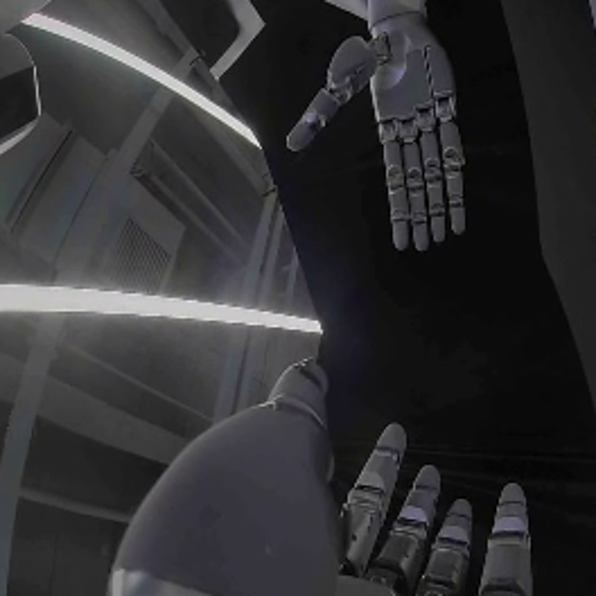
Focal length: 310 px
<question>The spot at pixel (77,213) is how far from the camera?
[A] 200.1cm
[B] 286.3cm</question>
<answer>[A] 200.1cm</answer>
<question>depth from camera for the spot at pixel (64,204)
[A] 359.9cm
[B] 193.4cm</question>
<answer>[B] 193.4cm</answer>
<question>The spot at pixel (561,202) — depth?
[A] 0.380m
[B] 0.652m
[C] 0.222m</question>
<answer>[A] 0.380m</answer>
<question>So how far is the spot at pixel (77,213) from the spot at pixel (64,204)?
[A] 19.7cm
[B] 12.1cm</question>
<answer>[B] 12.1cm</answer>
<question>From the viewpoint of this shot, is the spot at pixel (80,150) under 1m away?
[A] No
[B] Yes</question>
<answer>[A] No</answer>
